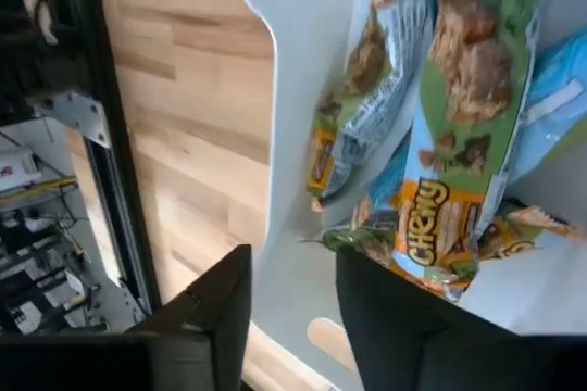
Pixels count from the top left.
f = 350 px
Input: Looking down the gripper's axis, how far ahead of the tips is the white bin located at [315, 26]? Tell me briefly.
Output: The white bin located at [315, 26] is 2.8 inches ahead.
Input: For the fingers to point straight at the white bin located at [315, 26], how much horizontal and vertical travel is needed? Tell me briefly.
Output: Jog 0.5 inches right and 2.9 inches up.
